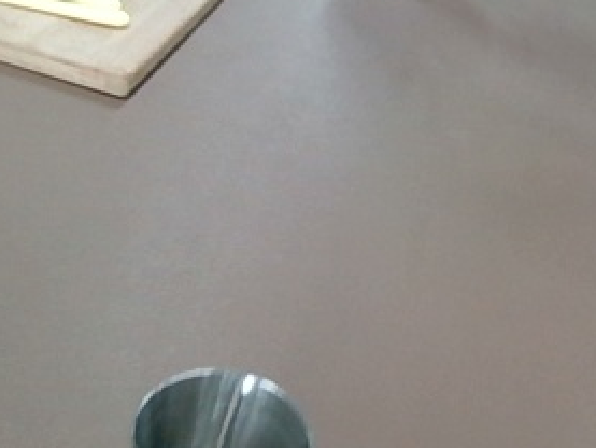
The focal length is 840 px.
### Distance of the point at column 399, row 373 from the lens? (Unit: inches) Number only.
17.3

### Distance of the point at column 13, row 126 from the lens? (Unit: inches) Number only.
21.5

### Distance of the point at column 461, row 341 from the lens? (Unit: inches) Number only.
18.6

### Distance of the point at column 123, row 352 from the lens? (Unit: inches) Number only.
16.1

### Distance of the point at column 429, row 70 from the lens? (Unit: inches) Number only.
32.1

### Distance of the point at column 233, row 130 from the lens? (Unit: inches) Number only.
24.0

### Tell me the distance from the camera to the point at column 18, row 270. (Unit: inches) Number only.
17.3

